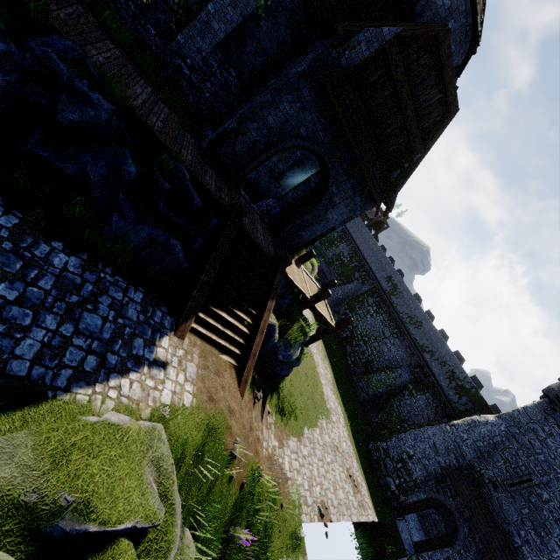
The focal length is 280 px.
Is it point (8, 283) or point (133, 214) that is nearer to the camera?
point (8, 283)

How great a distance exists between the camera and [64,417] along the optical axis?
441 cm

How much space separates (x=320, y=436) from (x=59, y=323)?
15.6m

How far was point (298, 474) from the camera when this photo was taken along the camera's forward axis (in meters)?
12.6

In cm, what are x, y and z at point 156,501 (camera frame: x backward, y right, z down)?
(-451, -199, 357)

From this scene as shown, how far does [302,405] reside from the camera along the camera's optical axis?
646 inches

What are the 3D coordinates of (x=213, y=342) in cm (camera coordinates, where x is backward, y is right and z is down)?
(-872, -208, 195)

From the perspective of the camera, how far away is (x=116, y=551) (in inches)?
150

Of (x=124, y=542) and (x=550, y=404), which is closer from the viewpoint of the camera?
(x=124, y=542)

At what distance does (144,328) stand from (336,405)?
61.5ft

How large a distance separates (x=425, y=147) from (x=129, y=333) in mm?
13061

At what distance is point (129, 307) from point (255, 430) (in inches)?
260

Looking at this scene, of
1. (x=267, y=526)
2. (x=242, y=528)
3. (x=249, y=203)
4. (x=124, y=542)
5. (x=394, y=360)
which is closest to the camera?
(x=124, y=542)

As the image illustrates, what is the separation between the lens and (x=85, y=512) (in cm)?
359

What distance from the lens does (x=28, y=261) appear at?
16.8ft

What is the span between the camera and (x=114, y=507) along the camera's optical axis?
153 inches

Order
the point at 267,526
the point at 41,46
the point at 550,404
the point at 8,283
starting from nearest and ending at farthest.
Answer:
the point at 8,283 → the point at 41,46 → the point at 267,526 → the point at 550,404

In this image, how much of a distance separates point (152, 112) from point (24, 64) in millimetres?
3283

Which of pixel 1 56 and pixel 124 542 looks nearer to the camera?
pixel 124 542

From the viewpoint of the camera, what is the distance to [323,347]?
2659 cm

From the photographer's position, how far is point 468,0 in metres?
11.4

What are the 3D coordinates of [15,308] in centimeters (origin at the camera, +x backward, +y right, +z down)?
(-457, -432, 46)

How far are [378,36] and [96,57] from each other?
27.3ft
